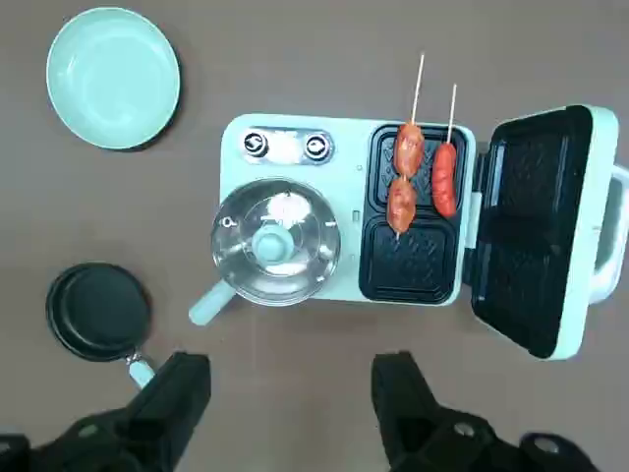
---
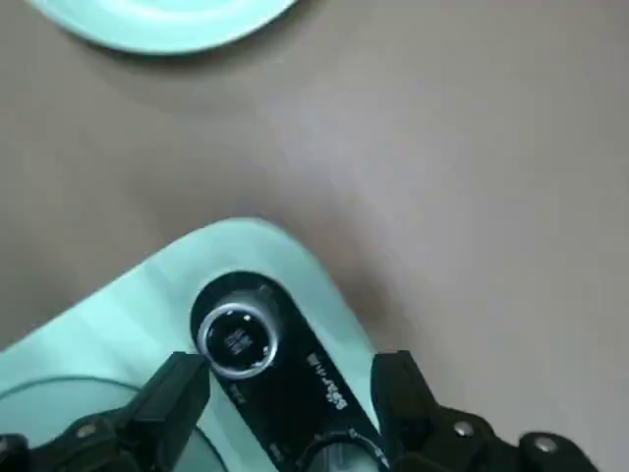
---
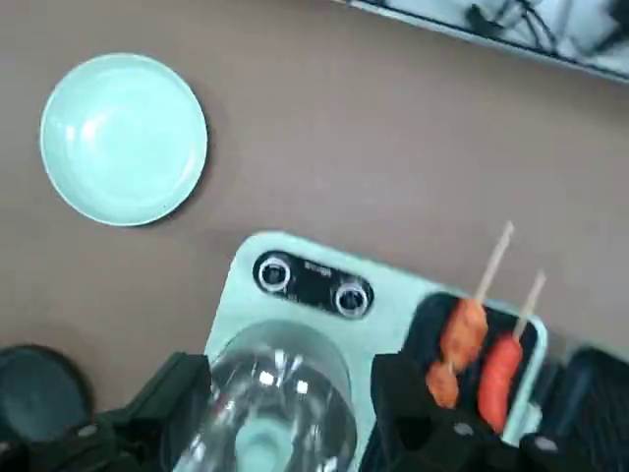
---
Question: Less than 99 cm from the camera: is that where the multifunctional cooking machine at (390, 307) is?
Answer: yes

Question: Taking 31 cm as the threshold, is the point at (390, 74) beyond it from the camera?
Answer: yes

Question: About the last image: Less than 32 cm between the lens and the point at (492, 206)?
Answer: no

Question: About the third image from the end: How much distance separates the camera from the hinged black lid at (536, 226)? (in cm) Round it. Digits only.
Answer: 41

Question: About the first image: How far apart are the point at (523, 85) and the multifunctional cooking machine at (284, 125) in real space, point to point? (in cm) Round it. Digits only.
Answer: 36

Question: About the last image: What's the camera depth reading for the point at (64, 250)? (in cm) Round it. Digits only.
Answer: 48

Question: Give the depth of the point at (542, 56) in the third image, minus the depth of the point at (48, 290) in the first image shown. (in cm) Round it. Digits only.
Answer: -19

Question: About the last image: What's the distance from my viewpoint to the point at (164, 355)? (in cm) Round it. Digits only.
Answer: 48

